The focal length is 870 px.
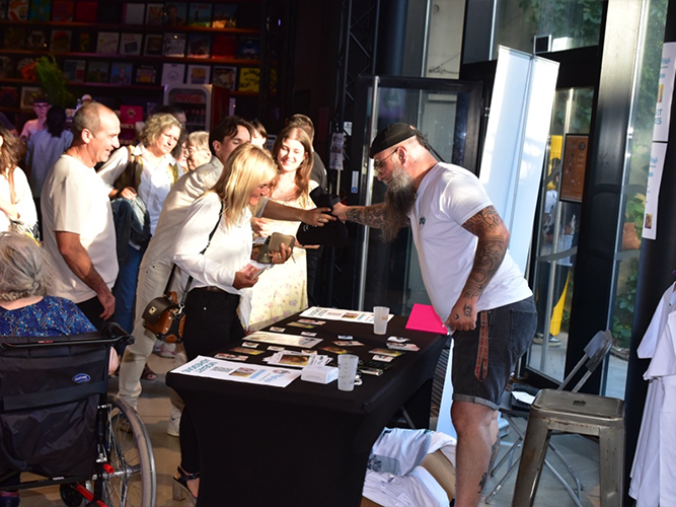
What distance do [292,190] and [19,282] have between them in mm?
1835

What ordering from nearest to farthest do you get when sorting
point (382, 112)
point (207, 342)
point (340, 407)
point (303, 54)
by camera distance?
point (340, 407), point (207, 342), point (382, 112), point (303, 54)

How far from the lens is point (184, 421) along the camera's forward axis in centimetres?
324

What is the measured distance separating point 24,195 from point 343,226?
166cm

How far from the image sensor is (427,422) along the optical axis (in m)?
4.06

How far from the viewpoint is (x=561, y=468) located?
4259 millimetres

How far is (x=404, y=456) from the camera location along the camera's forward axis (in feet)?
11.8

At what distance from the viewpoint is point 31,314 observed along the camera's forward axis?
2821 mm

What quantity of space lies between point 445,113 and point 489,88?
39 centimetres

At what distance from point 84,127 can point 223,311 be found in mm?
1080

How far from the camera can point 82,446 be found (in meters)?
2.72

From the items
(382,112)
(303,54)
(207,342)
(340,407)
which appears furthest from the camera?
(303,54)

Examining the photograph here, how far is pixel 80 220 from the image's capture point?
3688 millimetres

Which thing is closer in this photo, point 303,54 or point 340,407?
point 340,407

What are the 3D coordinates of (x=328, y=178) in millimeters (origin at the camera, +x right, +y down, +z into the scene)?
(-82, -662, 7704)

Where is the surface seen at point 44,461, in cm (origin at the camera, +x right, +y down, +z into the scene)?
(-91, 64, 266)

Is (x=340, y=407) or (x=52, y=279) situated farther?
(x=52, y=279)

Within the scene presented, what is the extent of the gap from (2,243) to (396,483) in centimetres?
181

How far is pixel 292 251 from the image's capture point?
3.84 meters

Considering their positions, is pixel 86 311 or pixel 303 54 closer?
pixel 86 311

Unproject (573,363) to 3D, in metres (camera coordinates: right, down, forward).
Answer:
(1.39, 0.65, 5.17)

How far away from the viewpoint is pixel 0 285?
9.26 feet

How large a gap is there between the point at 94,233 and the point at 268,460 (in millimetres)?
1569
